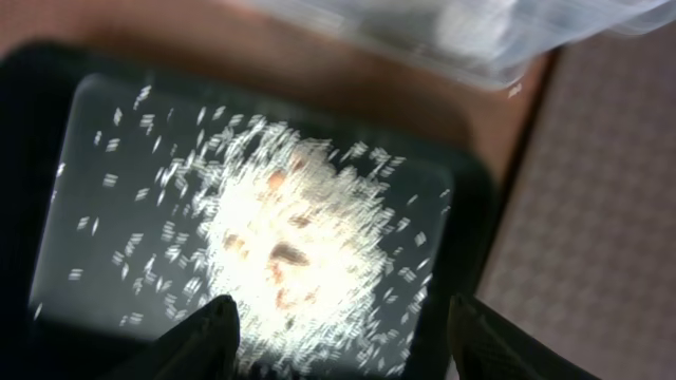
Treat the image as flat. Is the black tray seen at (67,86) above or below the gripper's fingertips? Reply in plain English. The black tray seen at (67,86) appears above the gripper's fingertips in the image.
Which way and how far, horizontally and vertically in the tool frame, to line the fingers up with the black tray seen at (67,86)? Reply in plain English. The gripper should go 165 mm to the left and 39 mm up.
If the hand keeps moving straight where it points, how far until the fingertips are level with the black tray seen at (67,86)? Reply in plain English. Still 140 mm.
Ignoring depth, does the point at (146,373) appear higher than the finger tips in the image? No.
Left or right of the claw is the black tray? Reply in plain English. I'd say left.
